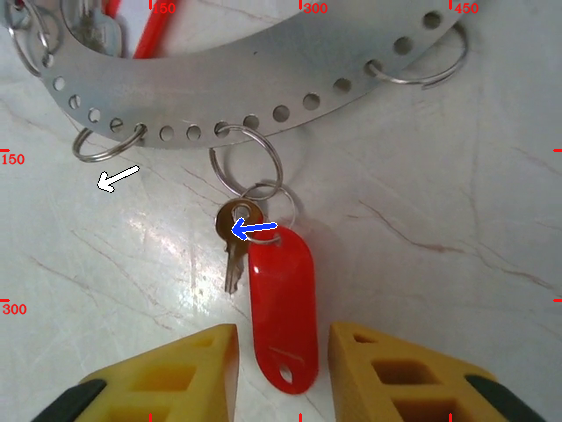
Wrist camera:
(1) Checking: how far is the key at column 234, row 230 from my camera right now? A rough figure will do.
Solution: About 10 cm.
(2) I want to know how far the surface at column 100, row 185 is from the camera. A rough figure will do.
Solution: About 11 cm.
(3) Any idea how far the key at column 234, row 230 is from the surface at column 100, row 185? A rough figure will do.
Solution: About 5 cm.
